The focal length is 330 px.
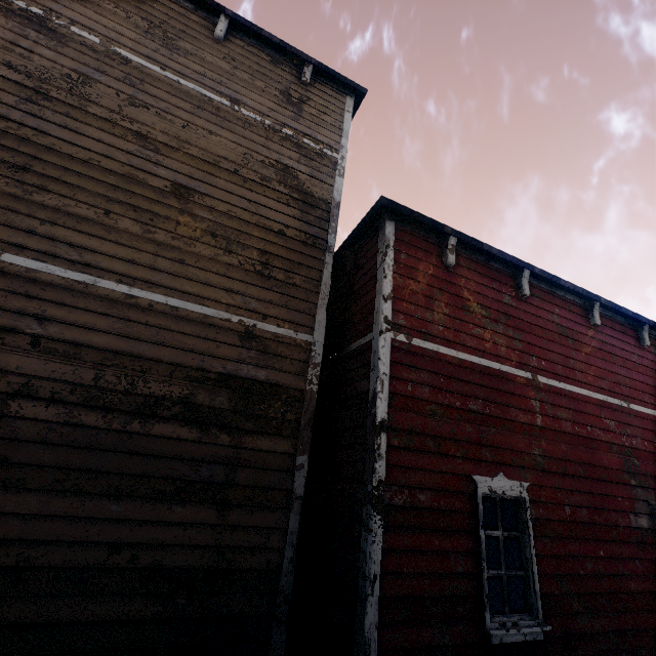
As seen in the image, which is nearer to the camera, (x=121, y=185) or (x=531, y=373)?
(x=121, y=185)

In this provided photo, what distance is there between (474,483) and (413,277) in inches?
118

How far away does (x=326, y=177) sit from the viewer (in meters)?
6.34

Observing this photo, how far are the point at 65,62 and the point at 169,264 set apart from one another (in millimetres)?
3547

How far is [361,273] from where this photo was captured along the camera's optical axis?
5.64 metres

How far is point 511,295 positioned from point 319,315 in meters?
3.62

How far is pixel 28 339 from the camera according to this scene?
3629mm

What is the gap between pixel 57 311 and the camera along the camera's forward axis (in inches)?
151

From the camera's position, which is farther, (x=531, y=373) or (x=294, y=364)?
(x=531, y=373)

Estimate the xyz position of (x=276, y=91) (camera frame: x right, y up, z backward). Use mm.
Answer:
(-1031, 4707, -6535)

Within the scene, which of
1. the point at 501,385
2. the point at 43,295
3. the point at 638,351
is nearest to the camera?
the point at 43,295

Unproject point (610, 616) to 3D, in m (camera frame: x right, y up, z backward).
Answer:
(3.91, -4.00, -4.55)

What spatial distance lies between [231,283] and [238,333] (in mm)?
777

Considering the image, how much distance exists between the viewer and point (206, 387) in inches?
166

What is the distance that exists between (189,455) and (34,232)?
130 inches

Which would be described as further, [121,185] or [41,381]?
[121,185]

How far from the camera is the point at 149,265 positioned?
14.5 feet

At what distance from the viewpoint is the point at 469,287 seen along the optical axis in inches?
220

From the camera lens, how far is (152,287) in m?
4.35

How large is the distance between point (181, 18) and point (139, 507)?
817cm

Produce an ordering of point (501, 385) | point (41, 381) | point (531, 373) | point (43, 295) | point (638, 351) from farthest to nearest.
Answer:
point (638, 351), point (531, 373), point (501, 385), point (43, 295), point (41, 381)

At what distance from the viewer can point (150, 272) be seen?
4.40 metres

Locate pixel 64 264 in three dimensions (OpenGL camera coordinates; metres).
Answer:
(-3.23, 0.77, -4.01)
